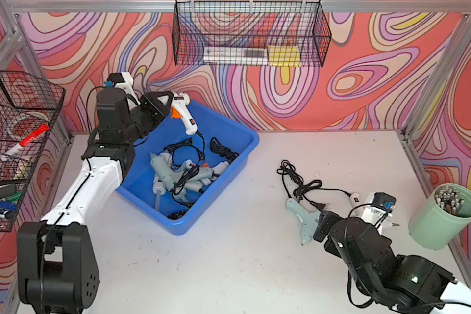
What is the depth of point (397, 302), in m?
0.51
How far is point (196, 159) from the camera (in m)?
1.15
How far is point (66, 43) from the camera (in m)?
1.01
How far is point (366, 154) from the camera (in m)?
1.19
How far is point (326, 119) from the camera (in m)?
1.23
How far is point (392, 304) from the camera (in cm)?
52.1
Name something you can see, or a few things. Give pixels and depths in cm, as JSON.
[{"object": "white box in basket", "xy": [243, 55], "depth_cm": 84.8}, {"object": "green pen holder cup", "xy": [447, 211], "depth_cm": 84.7}]
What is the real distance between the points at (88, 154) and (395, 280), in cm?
54.7
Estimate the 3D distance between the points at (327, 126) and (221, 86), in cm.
41.1
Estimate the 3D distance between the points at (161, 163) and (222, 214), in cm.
22.9
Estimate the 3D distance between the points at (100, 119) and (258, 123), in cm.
67.6
